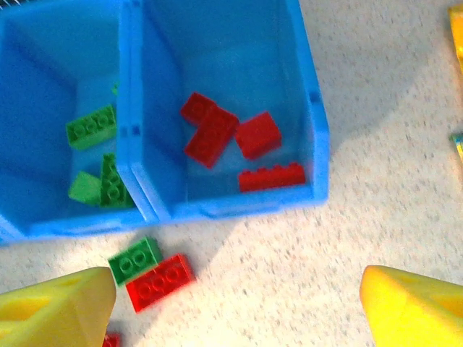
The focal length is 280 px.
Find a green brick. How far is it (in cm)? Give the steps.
Pixel: (142, 256)
Opposite edges: (128, 249), (142, 272)
Apparent size = √((142 - 128)² + (272 - 249)²) = 27 px
Physical size ≈ 2.9 cm
Depth = focal length × physical size / apparent size = 280 × 2.9 / 27 = 30.1 cm
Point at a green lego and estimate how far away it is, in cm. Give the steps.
Pixel: (85, 187)
Opposite edges: (72, 182), (99, 195)
Apparent size = √((99 - 72)² + (195 - 182)²) = 30 px
Physical size ≈ 3.2 cm
Depth = focal length × physical size / apparent size = 280 × 3.2 / 30 = 29.9 cm
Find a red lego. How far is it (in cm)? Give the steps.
Pixel: (172, 274)
Opposite edges: (130, 298), (189, 264)
Apparent size = √((189 - 130)² + (298 - 264)²) = 68 px
Physical size ≈ 6.8 cm
Depth = focal length × physical size / apparent size = 280 × 6.8 / 68 = 28.0 cm
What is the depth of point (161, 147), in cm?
26.0
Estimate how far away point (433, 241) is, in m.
0.268
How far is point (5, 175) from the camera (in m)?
0.261
